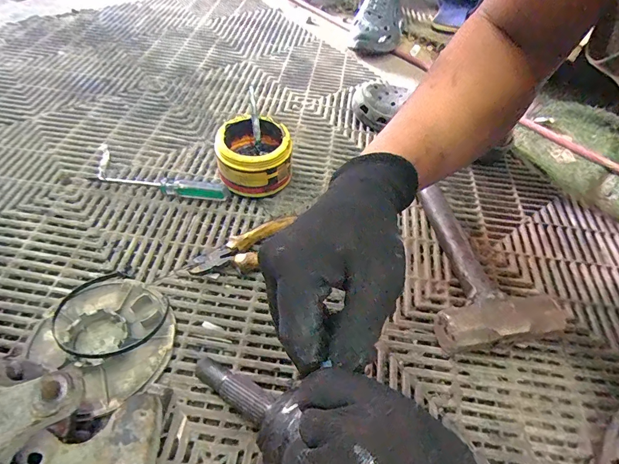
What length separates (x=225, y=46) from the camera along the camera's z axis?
2.548 ft

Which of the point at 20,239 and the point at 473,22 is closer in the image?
the point at 473,22

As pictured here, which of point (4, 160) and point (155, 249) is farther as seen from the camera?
point (4, 160)

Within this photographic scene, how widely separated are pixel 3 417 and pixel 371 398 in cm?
22.6

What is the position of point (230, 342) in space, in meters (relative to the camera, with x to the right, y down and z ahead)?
(-0.084, 0.118, 0.384)

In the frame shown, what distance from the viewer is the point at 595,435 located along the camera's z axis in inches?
13.70

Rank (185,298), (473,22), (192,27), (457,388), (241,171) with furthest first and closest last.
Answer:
(192,27) → (241,171) → (185,298) → (457,388) → (473,22)

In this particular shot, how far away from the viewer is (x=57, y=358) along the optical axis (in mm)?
353

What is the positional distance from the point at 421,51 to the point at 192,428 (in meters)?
0.864

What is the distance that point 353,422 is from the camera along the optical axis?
16.0 centimetres

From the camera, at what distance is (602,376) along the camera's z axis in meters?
0.381

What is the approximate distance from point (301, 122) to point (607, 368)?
52.6 centimetres

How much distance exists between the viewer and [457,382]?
373 mm

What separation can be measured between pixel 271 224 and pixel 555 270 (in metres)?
0.365

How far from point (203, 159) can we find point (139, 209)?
0.124 metres

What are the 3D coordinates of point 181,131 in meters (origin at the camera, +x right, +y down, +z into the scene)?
(-0.207, -0.161, 0.585)

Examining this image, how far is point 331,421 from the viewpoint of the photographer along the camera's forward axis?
16.9 centimetres

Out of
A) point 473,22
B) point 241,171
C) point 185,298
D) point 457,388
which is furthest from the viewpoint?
point 241,171

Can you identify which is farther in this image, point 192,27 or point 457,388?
point 192,27

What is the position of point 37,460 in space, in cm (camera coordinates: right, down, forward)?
(-17.9, 15.1, 23.9)

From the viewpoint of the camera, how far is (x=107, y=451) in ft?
0.768

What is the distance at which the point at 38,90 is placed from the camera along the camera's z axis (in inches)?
23.29

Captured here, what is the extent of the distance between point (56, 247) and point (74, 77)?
364 mm
